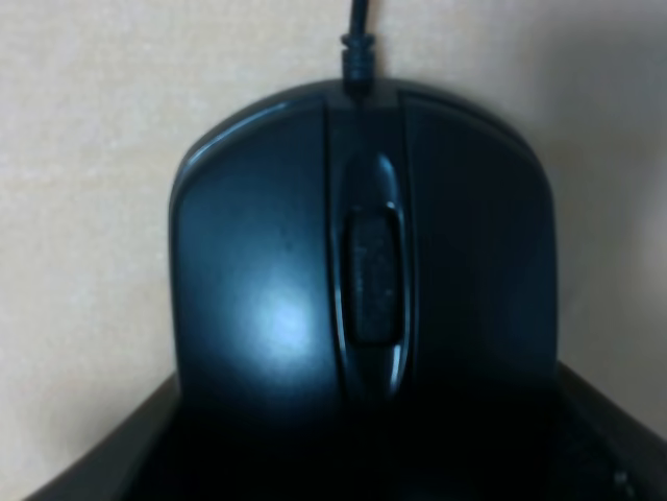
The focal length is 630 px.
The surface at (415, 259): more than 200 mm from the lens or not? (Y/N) N
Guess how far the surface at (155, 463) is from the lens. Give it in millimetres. 78 mm
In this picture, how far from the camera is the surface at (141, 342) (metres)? 0.125 m
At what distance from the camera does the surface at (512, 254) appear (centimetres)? 9.0 cm
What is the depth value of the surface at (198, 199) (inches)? 3.5 in
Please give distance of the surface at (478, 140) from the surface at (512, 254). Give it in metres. 0.017 m
